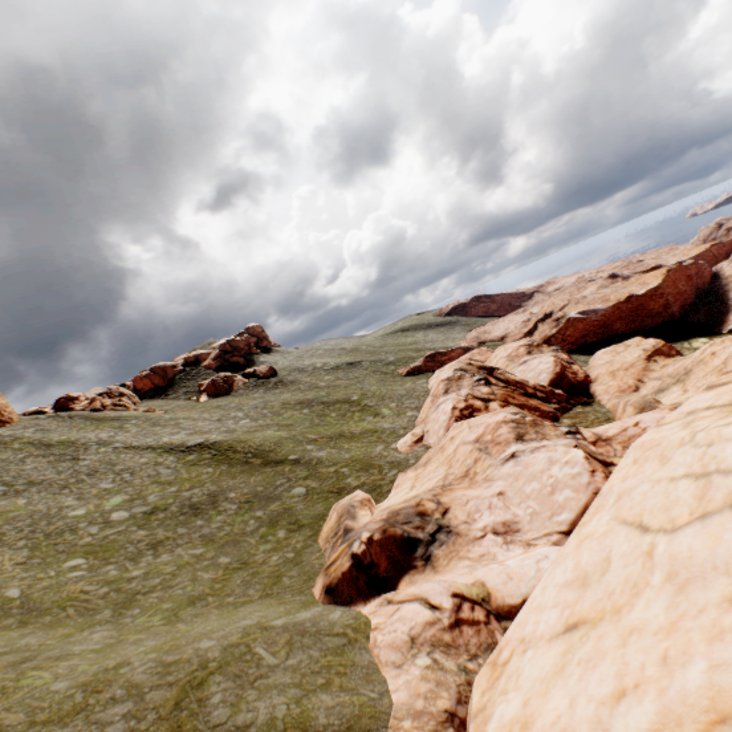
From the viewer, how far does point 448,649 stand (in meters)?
15.5

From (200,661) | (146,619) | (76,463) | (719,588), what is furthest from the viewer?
(76,463)

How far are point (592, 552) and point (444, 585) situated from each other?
616 inches

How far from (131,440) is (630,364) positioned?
188ft

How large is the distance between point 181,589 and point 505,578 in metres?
17.4

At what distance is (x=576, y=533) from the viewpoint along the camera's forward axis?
5011mm

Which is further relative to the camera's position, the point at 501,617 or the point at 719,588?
the point at 501,617

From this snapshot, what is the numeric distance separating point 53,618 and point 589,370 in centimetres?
5381

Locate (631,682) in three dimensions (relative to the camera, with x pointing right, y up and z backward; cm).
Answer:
(182, -216, -278)

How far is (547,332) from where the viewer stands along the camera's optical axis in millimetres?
70526

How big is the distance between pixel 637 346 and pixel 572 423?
67.7 feet

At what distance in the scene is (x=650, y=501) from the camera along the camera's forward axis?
4.31 metres

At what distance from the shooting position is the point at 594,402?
4590cm

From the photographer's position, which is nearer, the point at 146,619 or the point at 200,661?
the point at 200,661

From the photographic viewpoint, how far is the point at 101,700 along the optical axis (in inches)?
517

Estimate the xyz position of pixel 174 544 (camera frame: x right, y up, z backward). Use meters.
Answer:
(-12.70, -11.96, -28.34)

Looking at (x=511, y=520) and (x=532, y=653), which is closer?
(x=532, y=653)

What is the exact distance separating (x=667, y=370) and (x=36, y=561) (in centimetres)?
5793

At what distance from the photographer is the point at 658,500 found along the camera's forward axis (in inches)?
166

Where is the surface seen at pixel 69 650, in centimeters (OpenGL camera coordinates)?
(-1176, -1136, -1696)

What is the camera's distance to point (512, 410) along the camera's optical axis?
3135cm

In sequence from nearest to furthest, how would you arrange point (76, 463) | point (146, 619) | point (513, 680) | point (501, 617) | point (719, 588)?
point (719, 588)
point (513, 680)
point (501, 617)
point (146, 619)
point (76, 463)

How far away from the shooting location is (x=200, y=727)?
1239 centimetres
